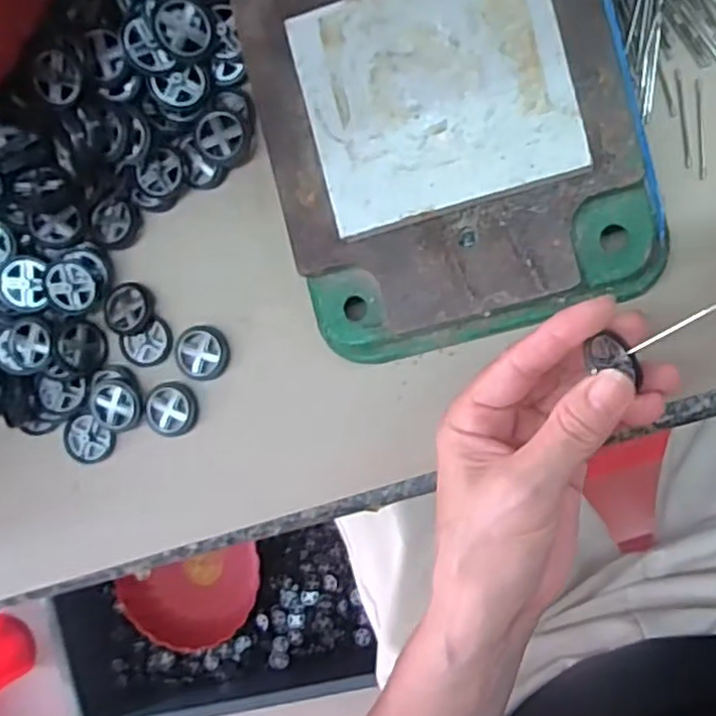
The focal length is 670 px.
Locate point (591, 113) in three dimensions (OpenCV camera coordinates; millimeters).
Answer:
(96, -99, 261)

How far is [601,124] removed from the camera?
0.853 ft

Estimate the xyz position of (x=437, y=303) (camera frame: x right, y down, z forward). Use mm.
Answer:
(36, -23, 285)

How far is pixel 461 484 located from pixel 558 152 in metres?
0.135

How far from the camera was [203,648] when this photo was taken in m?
1.109

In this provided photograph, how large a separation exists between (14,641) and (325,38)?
4.205 feet

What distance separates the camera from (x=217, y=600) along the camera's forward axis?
1.105m

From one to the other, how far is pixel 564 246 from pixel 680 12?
12.6 cm

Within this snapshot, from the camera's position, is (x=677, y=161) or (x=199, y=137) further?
(x=199, y=137)

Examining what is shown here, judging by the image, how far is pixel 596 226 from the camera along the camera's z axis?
0.274 metres

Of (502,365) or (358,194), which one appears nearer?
(502,365)

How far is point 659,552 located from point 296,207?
1.066 ft

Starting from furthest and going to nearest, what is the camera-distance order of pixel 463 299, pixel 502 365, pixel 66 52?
pixel 66 52 > pixel 463 299 > pixel 502 365

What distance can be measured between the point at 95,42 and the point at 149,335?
0.457ft

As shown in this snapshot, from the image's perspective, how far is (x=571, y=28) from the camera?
10.31 inches

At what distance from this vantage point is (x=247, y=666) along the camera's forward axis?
1094 millimetres

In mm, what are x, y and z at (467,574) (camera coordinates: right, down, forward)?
(42, 80, 244)

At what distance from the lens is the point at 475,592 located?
0.799 feet

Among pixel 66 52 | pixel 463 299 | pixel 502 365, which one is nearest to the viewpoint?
pixel 502 365

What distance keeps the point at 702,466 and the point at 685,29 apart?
310 millimetres

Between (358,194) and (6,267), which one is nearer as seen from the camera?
(358,194)

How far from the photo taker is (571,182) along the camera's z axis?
26.4 centimetres

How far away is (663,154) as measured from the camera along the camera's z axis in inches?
11.37
